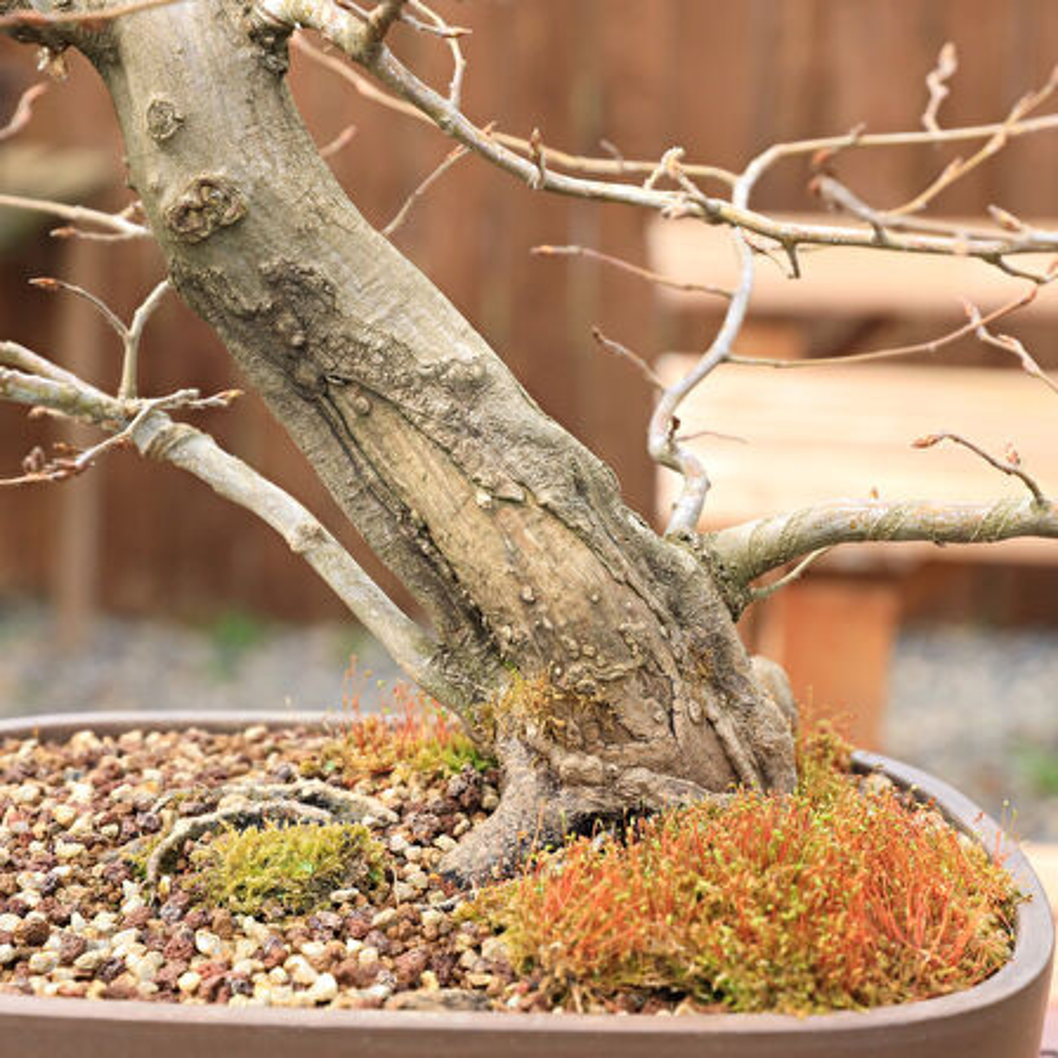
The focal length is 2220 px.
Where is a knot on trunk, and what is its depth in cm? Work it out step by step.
Pixel: (204, 209)
Edges: (168, 227), (237, 190)
Size in the image = √((237 − 168)² + (227 − 190)²) = 78 px
True size ≈ 2.1 cm
Depth = focal length × true size / size in the image = 2220 × 2.1 / 78 = 59.8 cm
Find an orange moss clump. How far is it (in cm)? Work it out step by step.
Pixel: (768, 903)
Edges: (471, 912), (1014, 889)
Size in the image = √((1014 − 471)² + (912 − 889)²) = 543 px
True size ≈ 14.1 cm
Depth = focal length × true size / size in the image = 2220 × 14.1 / 543 = 57.6 cm
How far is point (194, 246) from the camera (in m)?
0.599
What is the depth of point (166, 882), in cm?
62.1
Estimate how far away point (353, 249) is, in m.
0.609
